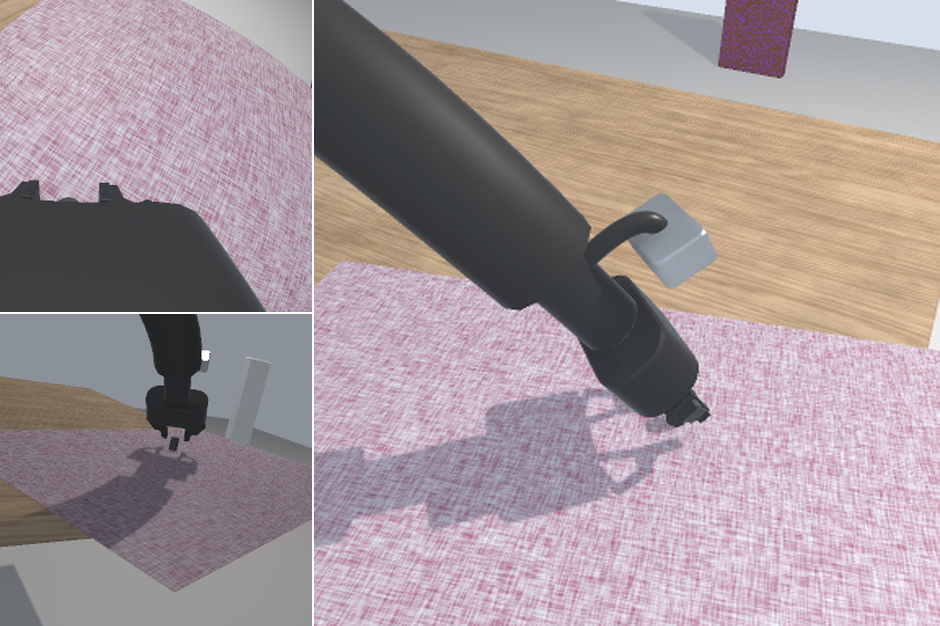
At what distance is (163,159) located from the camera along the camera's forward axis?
178mm

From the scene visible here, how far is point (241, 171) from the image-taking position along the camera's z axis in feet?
0.657

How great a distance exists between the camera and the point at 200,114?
0.206 m

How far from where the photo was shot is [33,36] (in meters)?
0.178

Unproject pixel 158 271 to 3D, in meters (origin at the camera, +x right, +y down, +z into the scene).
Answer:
(0.002, 0.023, 0.045)

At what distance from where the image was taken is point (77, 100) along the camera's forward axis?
17.1 centimetres

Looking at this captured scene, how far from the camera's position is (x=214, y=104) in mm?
216

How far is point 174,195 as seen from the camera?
6.77 inches

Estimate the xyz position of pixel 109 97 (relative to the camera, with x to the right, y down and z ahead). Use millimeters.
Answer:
(-35, -45, 181)

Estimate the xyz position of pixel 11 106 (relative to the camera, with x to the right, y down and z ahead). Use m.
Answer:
(-0.104, -0.035, 0.150)

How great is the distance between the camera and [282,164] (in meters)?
0.222

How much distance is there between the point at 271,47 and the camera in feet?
5.027
